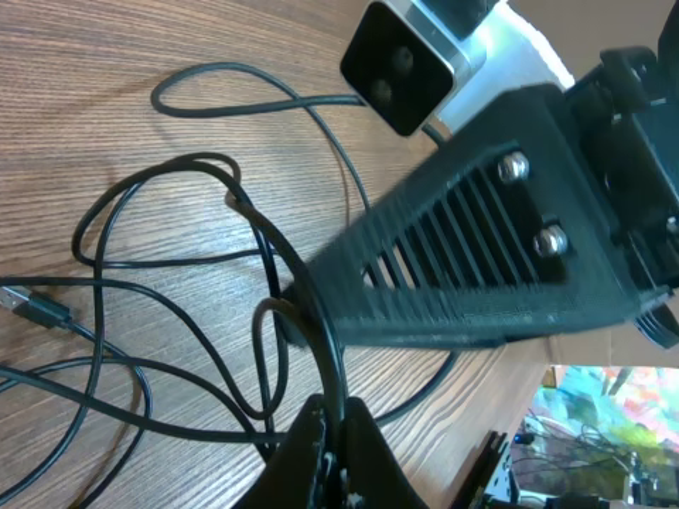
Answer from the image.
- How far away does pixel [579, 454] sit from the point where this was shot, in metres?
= 2.334
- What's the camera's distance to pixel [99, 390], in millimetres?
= 213
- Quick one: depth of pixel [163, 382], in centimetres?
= 24.0
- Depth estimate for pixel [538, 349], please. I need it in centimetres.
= 86.8
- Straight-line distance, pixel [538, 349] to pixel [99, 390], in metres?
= 0.827
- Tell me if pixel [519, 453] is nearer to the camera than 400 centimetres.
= Yes.
